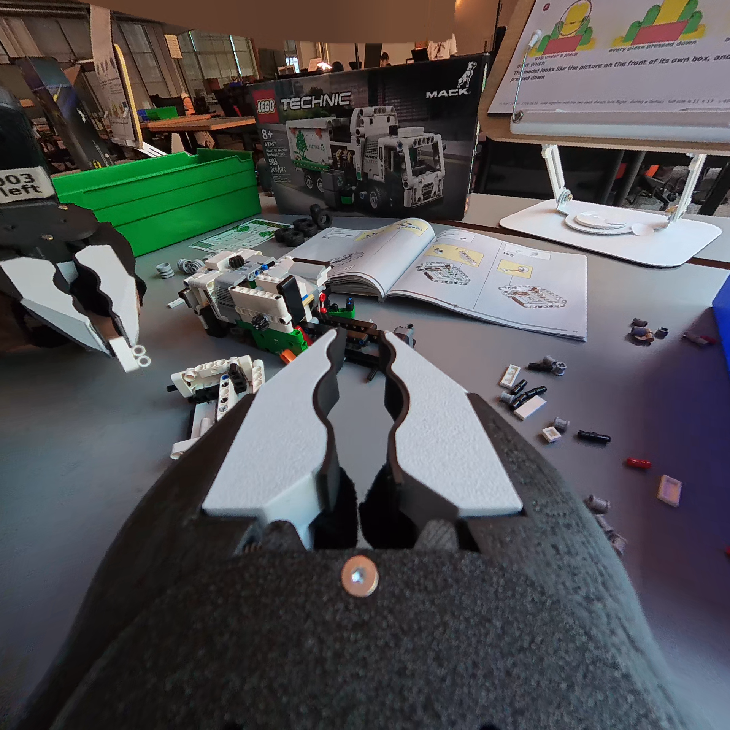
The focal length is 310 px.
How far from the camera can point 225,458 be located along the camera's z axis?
0.074 meters

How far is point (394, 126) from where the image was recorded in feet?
1.461

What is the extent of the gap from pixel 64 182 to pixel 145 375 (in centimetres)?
52.4

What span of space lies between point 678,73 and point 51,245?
0.542 meters

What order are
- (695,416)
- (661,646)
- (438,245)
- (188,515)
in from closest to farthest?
(188,515) < (661,646) < (695,416) < (438,245)

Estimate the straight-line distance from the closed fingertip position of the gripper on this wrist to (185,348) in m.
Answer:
0.232

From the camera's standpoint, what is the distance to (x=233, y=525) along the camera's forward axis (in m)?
0.060

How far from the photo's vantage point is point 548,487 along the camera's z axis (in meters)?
0.067

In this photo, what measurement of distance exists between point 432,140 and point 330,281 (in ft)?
0.923

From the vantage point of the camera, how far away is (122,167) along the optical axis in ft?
1.905

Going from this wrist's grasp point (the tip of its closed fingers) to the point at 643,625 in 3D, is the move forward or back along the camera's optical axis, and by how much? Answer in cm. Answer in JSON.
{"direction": "back", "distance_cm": 10.4}

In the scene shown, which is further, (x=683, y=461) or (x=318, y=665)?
(x=683, y=461)

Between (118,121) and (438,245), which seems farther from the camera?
(118,121)

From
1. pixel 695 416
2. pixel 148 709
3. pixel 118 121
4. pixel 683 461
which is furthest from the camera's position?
pixel 118 121

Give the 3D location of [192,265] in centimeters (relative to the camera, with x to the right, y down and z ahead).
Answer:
(-23.6, -13.7, 41.9)

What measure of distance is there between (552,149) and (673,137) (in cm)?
13.5

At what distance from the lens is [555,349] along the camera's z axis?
0.843 ft

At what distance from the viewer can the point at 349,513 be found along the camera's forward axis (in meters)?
0.173

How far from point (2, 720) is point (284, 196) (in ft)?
2.124

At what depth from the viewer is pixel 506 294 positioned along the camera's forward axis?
0.320 metres

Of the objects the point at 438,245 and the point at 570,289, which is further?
the point at 438,245

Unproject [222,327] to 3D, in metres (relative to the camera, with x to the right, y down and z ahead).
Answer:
(-0.143, -0.038, 0.308)

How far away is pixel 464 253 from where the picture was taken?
37.4 cm

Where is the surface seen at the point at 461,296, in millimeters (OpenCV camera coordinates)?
(100, -70, 315)

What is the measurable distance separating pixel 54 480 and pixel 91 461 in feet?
0.071

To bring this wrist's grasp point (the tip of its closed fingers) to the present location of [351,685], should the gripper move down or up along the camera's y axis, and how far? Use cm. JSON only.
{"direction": "down", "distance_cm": 5.6}

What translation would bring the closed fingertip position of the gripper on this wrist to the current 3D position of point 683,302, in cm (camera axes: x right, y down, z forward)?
(30.1, -4.3, 13.7)
